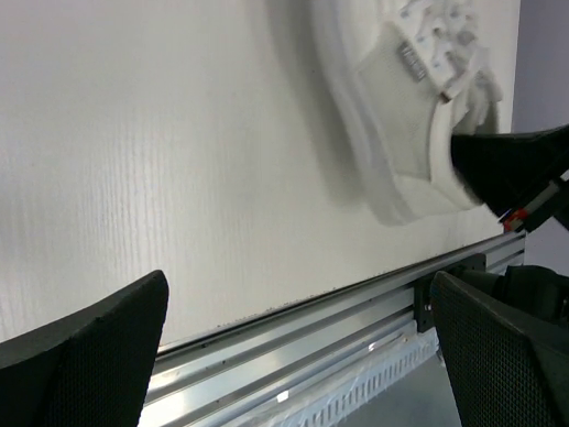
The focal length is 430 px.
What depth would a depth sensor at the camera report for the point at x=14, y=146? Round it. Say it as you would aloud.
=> Nine inches.
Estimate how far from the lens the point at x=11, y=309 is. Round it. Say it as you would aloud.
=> Nine inches.
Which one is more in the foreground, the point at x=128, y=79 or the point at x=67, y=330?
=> The point at x=67, y=330.
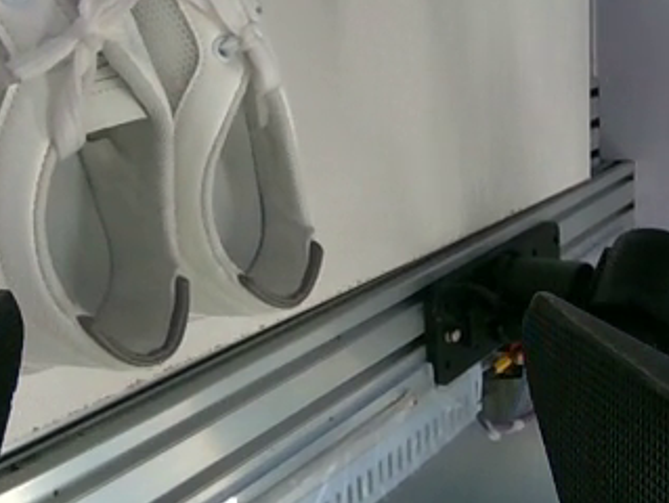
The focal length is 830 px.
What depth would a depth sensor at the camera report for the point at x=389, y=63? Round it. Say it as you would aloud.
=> Nineteen inches.
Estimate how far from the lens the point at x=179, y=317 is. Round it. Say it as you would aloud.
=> Ten inches.
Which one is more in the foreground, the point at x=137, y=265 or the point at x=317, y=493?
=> The point at x=137, y=265.
